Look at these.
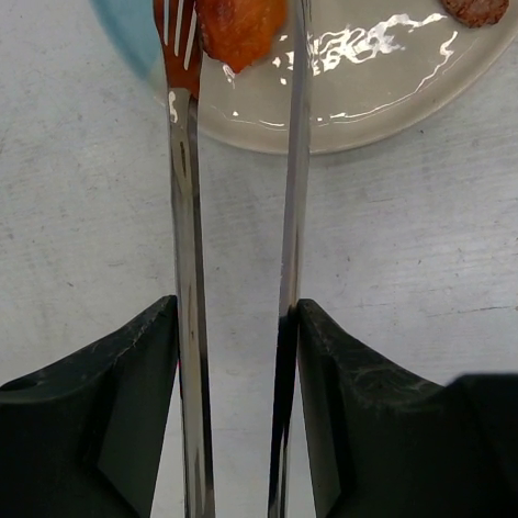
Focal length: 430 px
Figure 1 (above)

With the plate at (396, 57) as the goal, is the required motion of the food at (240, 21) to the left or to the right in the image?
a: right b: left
a
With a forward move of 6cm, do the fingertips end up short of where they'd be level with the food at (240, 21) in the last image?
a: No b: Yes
b
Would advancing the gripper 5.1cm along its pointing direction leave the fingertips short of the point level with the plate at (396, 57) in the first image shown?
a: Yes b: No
a
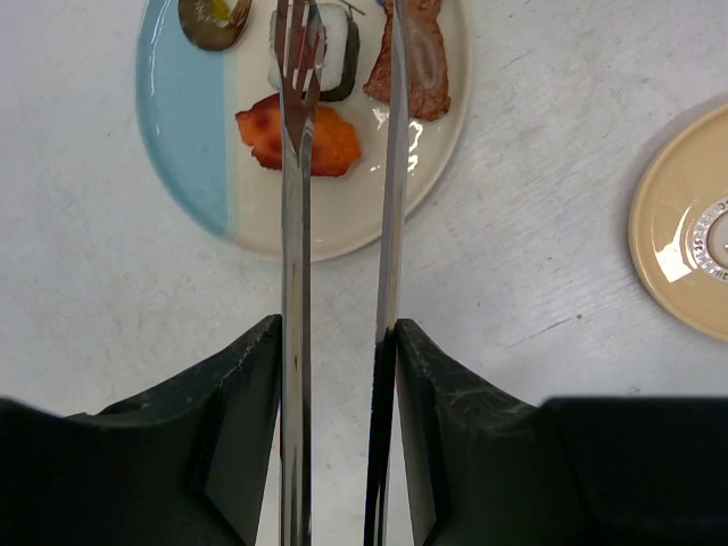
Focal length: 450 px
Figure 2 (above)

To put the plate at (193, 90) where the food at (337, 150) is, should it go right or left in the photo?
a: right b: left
a
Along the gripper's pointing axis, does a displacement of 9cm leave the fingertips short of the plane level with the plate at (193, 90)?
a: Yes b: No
a
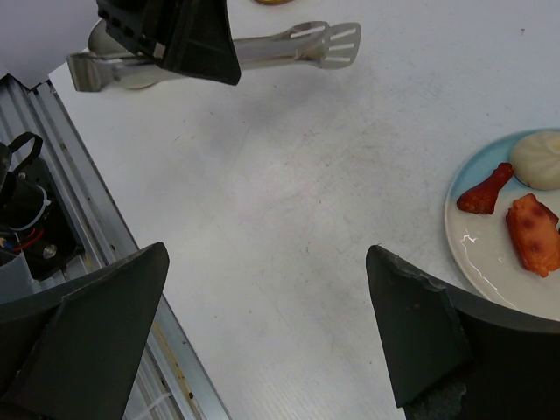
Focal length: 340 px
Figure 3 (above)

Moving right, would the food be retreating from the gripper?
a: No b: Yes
b
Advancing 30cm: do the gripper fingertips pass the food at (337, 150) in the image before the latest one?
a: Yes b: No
a
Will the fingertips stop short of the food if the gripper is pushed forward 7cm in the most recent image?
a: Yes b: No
a
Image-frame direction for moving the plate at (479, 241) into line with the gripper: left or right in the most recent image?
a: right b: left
b
